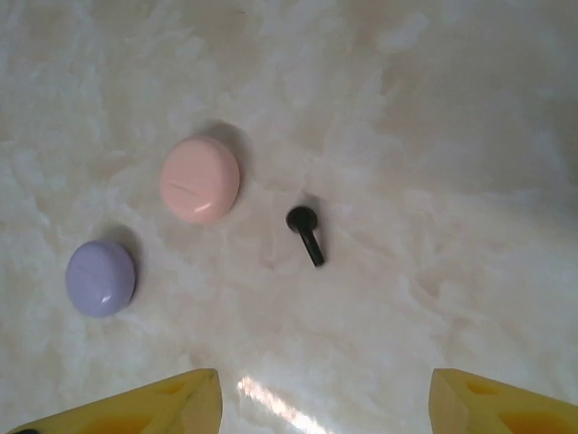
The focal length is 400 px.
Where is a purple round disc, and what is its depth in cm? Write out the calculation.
Pixel: (99, 275)
Endpoints: (100, 240), (100, 316)
Span in pixels = 316 - 240 = 76 px
Physical span ~ 4.7 cm
Depth = focal length * physical span / span in pixels = 400 * 4.7 / 76 = 24.7 cm
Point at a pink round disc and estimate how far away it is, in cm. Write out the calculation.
Pixel: (200, 173)
Endpoints: (200, 137), (200, 223)
Span in pixels = 223 - 137 = 86 px
Physical span ~ 4.7 cm
Depth = focal length * physical span / span in pixels = 400 * 4.7 / 86 = 21.9 cm
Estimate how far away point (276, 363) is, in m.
0.21
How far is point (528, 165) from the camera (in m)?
0.17
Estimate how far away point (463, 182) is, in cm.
18.0
